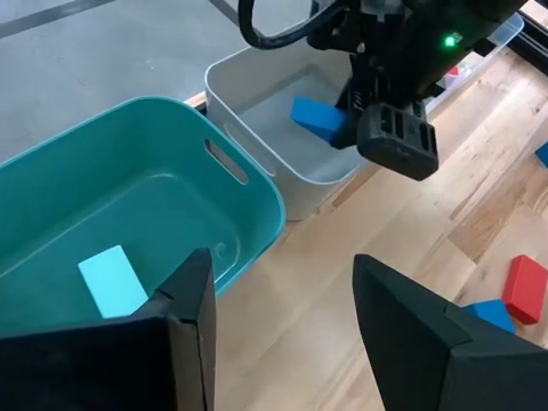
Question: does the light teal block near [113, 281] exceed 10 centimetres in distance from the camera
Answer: yes

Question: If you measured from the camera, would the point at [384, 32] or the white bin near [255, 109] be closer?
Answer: the point at [384, 32]

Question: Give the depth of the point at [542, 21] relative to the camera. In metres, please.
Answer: ~0.618 metres

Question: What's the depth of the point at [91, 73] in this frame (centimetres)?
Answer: ~145.0 centimetres

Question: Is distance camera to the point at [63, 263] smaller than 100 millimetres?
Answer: no

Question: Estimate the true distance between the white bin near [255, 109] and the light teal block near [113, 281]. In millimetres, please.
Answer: ~218 millimetres

